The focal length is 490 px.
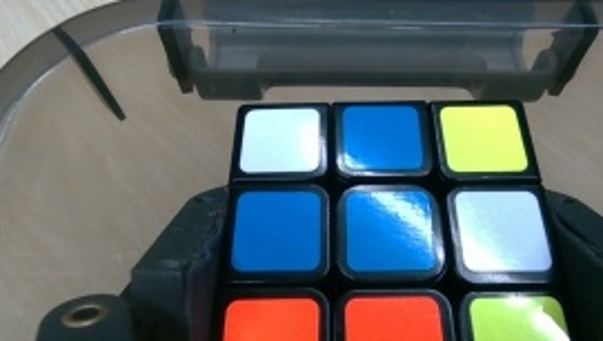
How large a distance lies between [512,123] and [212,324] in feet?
0.224

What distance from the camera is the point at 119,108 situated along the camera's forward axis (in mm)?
123

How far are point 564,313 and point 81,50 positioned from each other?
108mm

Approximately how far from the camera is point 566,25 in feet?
0.344

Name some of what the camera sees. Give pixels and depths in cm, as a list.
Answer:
- colour-tiled puzzle cube [388, 255]: 8.2 cm

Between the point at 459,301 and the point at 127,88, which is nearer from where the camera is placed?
the point at 459,301

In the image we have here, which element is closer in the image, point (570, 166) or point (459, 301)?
point (459, 301)

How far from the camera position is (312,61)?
4.53 inches

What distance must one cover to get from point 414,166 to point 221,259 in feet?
0.129

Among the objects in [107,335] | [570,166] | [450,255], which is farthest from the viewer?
[570,166]

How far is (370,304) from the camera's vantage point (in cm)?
7.8

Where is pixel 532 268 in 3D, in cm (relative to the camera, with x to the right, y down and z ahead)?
(3.9, 1.7, 7.8)

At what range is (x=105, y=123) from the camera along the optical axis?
0.403ft

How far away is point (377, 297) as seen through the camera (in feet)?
0.256

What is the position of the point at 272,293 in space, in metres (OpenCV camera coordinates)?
(-0.005, 0.020, 0.080)

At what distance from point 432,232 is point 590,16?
2.56 inches

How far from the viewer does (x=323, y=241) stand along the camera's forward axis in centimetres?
8.4

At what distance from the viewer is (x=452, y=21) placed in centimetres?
10.8
